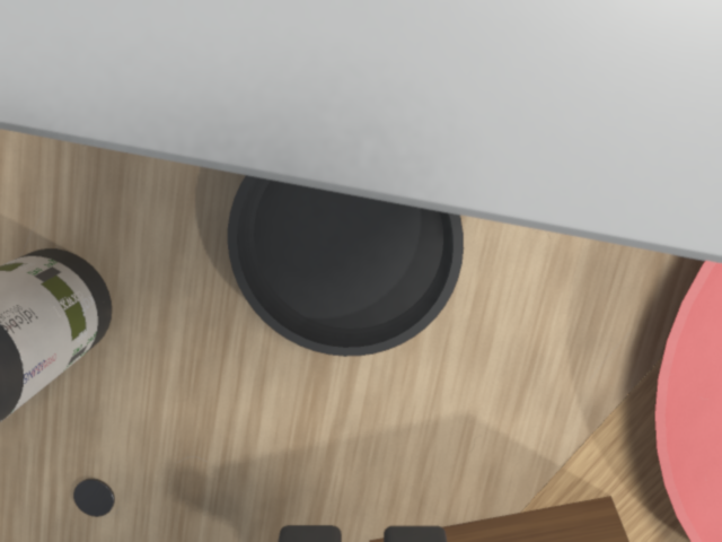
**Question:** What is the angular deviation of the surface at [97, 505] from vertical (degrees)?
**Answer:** 90 deg.

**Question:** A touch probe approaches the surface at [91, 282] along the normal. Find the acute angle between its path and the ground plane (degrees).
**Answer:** 0 deg.

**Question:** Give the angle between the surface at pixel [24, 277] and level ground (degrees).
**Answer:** 90 deg.

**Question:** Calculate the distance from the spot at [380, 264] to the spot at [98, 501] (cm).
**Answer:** 19 cm.

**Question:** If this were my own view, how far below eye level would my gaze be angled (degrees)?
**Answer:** 73 deg.

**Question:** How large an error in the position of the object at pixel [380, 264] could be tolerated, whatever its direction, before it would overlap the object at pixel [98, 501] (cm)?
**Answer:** 13 cm.

